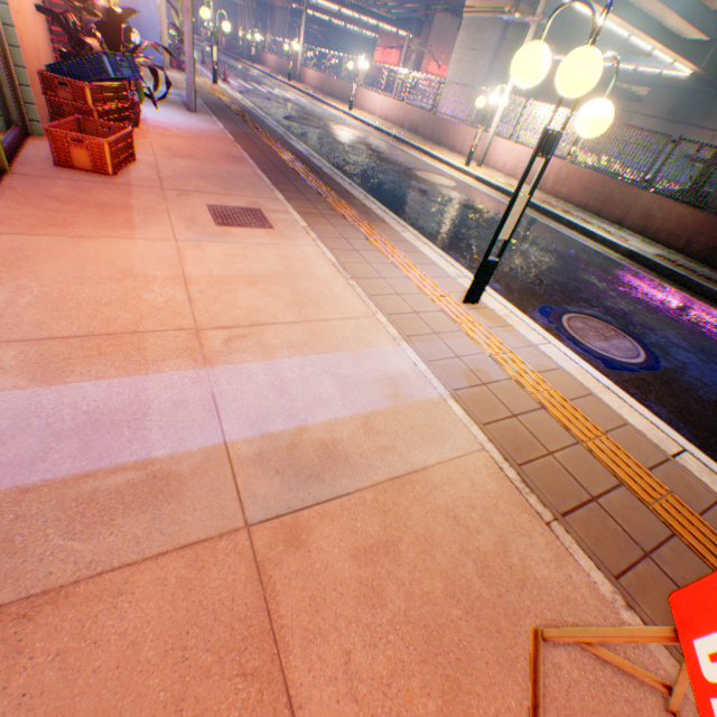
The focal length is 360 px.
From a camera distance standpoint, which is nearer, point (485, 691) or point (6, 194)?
point (485, 691)

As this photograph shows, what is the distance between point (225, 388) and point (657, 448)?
3.20 m

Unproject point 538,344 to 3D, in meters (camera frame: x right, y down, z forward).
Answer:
(1.81, -0.14, 3.62)

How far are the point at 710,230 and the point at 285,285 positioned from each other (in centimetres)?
1066

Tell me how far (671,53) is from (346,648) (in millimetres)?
30539

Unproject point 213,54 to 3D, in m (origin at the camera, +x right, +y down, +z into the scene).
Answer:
(-5.53, -11.60, 13.67)

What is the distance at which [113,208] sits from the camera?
3.76 meters

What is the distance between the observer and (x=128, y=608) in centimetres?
130

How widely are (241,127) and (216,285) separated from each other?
7813 millimetres

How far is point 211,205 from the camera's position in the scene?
4.45 meters

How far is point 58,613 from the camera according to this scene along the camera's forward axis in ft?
4.09

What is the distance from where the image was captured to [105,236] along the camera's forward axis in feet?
10.8

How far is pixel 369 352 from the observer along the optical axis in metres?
2.85

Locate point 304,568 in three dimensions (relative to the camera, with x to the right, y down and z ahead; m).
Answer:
(-0.23, 0.90, 1.54)

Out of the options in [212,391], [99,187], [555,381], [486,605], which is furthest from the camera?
[99,187]

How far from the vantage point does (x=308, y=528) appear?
1.67 m

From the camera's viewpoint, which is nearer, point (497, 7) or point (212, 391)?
point (212, 391)

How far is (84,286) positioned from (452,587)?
3097 mm

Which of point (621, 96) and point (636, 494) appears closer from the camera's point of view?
point (636, 494)

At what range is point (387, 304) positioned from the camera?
353cm

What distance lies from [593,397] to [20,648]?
147 inches

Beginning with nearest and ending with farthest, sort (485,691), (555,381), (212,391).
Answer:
(485,691)
(212,391)
(555,381)

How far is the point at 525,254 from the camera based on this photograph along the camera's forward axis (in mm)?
6746
